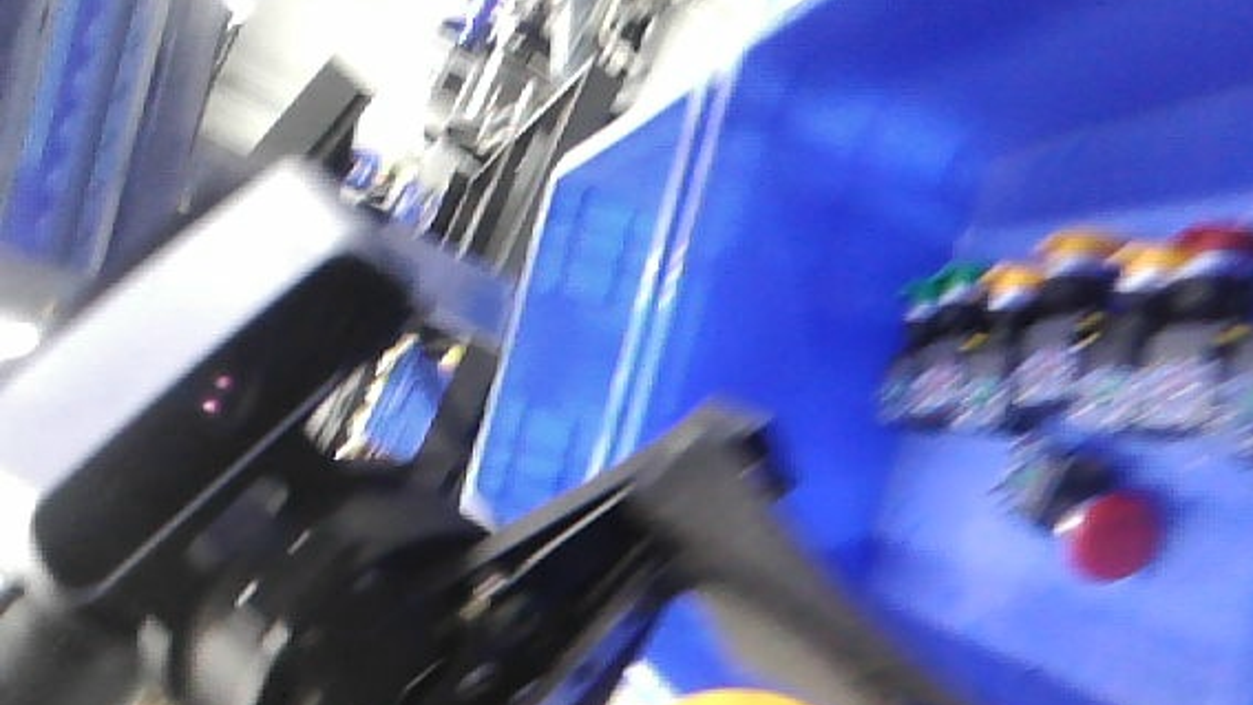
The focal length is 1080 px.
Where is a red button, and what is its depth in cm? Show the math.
Location: (1112, 533)
Endpoints: (1069, 558), (1156, 514)
Apparent size = √((1156 - 1069)² + (558 - 514)²) = 97 px
True size ≈ 3.5 cm
Depth = focal length × true size / apparent size = 1080 × 3.5 / 97 = 39.0 cm
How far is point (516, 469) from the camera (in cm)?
90.9
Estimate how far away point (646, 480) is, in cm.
19.4
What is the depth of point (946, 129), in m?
0.532
